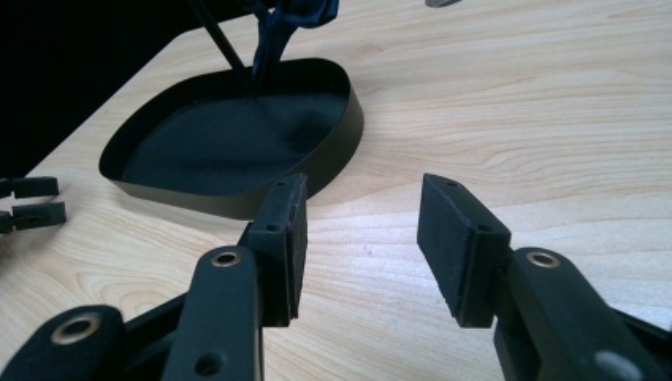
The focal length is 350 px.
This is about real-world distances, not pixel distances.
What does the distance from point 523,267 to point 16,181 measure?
51.0cm

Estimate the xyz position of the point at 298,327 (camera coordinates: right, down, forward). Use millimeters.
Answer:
(-19, 73, 182)

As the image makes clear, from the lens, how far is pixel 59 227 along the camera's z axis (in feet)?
1.175

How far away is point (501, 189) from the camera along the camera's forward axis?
18.6cm

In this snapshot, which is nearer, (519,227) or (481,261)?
(481,261)

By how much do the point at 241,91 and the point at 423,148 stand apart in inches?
9.36

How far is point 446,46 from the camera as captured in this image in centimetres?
29.3

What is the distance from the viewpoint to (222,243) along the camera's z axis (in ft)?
0.803

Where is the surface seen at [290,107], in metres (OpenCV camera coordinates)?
(-0.041, -0.077, 0.321)

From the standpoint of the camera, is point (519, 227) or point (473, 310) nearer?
point (473, 310)

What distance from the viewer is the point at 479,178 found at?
19.6cm

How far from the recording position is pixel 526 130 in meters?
0.204

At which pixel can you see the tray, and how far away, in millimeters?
(317, 170), 228 millimeters

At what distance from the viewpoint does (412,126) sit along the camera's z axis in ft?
0.803

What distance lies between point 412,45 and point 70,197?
1.349 ft

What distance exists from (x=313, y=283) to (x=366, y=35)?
276mm

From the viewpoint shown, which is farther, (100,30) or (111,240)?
(100,30)

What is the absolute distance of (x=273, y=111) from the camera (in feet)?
1.079
